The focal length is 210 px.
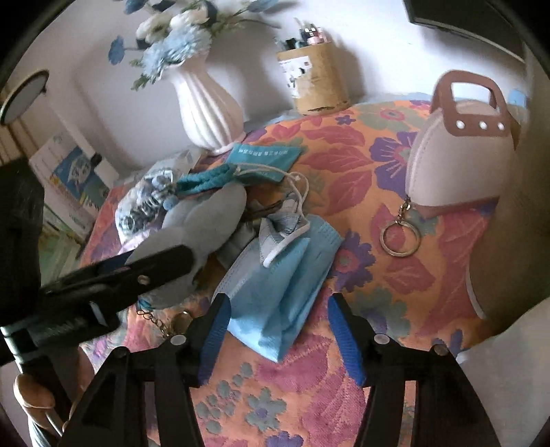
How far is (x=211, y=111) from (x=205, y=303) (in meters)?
0.255

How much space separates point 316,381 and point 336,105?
34.1 cm

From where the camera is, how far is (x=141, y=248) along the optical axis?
0.118 meters

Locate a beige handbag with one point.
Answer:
(457, 155)

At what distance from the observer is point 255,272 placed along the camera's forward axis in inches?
4.91

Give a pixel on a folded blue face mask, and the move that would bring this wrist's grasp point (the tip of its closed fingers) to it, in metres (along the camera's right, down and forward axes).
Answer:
[285,275], offset (0.004, -0.019, -0.009)

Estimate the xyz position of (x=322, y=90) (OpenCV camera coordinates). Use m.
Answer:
(0.066, -0.226, 0.247)

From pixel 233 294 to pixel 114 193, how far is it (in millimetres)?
478

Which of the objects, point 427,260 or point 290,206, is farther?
point 290,206

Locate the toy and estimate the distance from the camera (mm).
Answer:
(203, 220), 144 mm

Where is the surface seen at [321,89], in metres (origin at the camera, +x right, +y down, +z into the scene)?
(0.065, -0.226, 0.247)

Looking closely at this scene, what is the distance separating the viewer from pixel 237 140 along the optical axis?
0.997 ft

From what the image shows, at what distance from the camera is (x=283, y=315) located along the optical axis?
0.115 metres

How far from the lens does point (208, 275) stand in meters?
0.170

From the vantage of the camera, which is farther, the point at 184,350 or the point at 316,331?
the point at 316,331

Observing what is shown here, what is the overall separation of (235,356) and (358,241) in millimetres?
114

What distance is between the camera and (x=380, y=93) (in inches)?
11.66

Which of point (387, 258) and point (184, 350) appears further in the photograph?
point (387, 258)

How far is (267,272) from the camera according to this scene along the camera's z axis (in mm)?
123

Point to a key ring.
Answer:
(400, 237)

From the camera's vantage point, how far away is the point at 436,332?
8.7cm
